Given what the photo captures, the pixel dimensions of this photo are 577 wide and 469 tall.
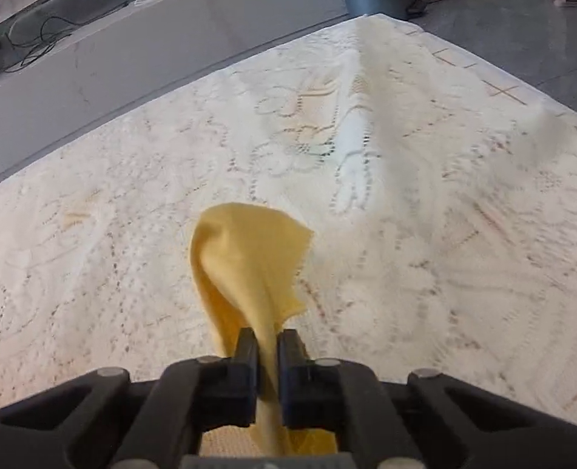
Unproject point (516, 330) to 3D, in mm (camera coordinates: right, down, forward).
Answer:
(86, 36, 155)

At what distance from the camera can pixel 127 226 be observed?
26.9 cm

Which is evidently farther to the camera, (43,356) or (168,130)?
(168,130)

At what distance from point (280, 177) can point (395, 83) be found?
113 millimetres

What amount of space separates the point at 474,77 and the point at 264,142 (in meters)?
0.154

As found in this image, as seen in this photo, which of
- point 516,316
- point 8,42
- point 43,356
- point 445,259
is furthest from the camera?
point 8,42

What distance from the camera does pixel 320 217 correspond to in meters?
0.228

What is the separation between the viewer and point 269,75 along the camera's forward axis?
14.11 inches

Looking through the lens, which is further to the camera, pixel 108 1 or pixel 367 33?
pixel 108 1

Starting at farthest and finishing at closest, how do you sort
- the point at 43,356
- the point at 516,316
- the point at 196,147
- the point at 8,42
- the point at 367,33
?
the point at 8,42 → the point at 367,33 → the point at 196,147 → the point at 43,356 → the point at 516,316

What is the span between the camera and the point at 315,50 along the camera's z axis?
1.218 feet

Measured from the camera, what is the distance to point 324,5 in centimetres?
141.6

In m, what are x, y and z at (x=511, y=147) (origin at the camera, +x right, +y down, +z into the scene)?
(0.117, -0.045, 0.214)

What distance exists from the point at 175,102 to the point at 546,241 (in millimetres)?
312

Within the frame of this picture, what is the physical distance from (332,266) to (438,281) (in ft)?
0.161

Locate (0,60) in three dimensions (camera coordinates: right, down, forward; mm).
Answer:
(-1051, -640, 1341)

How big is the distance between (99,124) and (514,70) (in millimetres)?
1263

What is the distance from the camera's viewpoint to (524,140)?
0.215 metres

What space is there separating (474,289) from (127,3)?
1.597 meters

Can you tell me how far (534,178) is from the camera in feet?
0.677

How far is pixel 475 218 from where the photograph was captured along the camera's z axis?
7.74 inches

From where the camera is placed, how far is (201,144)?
0.310 meters

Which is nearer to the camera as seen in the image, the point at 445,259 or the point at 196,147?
the point at 445,259
